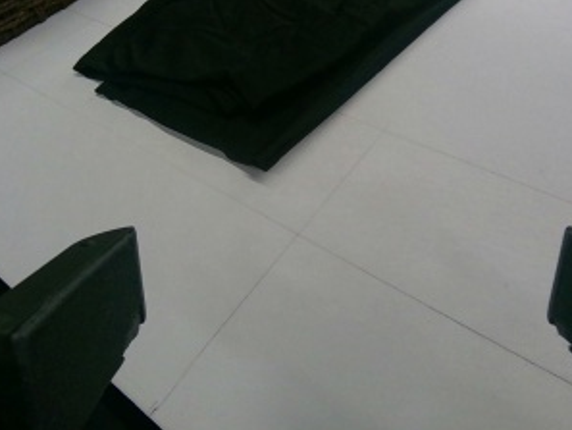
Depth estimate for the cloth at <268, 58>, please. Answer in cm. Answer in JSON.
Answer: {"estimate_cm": 28.9}
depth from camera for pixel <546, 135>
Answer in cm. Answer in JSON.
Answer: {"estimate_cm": 24.6}
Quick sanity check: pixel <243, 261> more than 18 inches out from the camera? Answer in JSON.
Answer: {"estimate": false}
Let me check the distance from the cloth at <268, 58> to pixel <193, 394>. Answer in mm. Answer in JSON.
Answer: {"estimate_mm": 215}
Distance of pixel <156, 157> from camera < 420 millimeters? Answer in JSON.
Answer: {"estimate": true}
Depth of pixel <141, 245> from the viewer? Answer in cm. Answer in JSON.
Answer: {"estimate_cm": 23.4}
